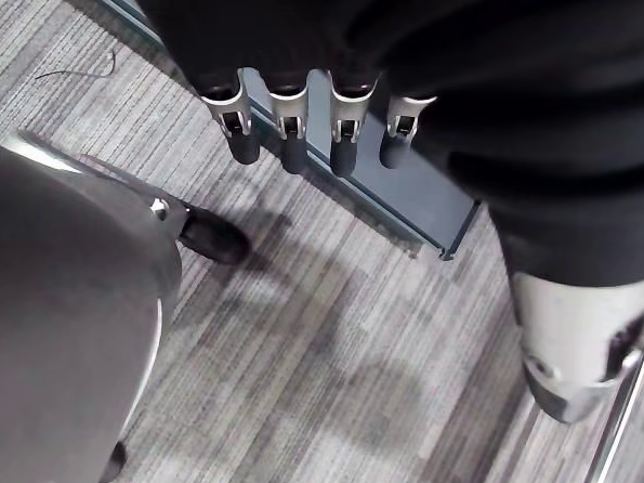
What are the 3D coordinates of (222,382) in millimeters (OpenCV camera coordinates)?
(-173, 247, 578)

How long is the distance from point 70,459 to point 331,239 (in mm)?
521

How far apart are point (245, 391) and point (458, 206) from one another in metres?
0.486

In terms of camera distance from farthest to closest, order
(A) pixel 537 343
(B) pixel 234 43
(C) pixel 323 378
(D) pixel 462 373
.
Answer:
(D) pixel 462 373 → (C) pixel 323 378 → (A) pixel 537 343 → (B) pixel 234 43

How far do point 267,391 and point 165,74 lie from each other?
57.3 centimetres

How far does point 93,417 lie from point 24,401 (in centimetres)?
3.9

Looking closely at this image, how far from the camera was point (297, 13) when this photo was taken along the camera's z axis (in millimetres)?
68

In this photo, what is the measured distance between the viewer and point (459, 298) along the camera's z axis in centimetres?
71.1

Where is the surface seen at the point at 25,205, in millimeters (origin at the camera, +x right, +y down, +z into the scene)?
(-111, -14, 127)

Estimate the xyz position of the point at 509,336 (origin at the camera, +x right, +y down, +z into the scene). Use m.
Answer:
(0.434, 0.219, 0.749)

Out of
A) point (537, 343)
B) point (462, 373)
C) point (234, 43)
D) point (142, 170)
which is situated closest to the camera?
point (234, 43)

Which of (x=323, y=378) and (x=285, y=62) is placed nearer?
(x=285, y=62)

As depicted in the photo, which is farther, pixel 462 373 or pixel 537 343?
pixel 462 373

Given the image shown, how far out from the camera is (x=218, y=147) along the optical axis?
0.582m

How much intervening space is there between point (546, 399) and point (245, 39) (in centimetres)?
17.5

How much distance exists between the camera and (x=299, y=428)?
0.611 m

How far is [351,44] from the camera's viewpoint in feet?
0.236

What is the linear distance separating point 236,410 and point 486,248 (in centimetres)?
61.1

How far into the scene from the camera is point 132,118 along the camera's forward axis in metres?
0.548

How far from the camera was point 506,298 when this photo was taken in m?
0.747

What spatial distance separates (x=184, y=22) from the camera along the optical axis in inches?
2.93

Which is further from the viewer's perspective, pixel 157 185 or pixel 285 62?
pixel 157 185

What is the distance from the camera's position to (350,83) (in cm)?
11.5
